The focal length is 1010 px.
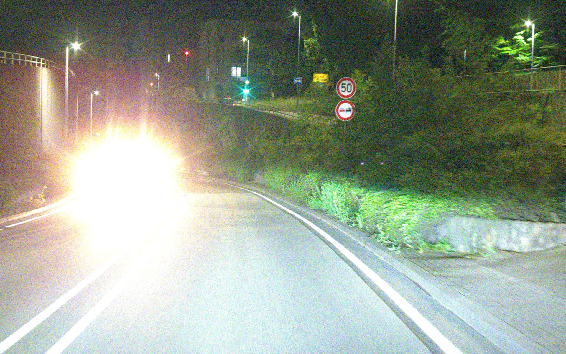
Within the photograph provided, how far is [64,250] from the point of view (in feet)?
53.7

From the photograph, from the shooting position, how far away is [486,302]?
31.7 feet

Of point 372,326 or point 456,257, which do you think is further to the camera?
point 456,257

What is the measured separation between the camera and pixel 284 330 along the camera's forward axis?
8913mm

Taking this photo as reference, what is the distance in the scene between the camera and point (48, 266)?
13.9 m

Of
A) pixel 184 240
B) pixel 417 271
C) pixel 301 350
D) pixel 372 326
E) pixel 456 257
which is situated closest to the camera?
pixel 301 350

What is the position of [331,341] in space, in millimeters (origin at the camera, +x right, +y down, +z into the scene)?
(416, 1390, 8420)

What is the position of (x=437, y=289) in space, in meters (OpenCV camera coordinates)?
(1.70, 1.25, 10.96)

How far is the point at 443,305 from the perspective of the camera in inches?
408

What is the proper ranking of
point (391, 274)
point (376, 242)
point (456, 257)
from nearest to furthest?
point (391, 274) < point (456, 257) < point (376, 242)

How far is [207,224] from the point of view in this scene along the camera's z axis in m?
22.9

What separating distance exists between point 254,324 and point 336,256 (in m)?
6.37

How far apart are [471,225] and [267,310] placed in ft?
16.9

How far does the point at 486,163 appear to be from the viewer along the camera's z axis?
653 inches

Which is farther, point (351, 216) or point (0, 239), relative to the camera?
point (351, 216)

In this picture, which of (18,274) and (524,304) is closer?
(524,304)

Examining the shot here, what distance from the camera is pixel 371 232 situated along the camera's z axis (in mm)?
18564

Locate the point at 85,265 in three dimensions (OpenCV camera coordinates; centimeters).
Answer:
(-272, 127, 1402)

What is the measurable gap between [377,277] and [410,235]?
381 centimetres

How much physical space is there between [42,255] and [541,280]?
25.7ft

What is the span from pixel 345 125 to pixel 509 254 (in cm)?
2067

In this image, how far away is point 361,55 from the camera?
74.8m

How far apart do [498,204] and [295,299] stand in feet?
15.5
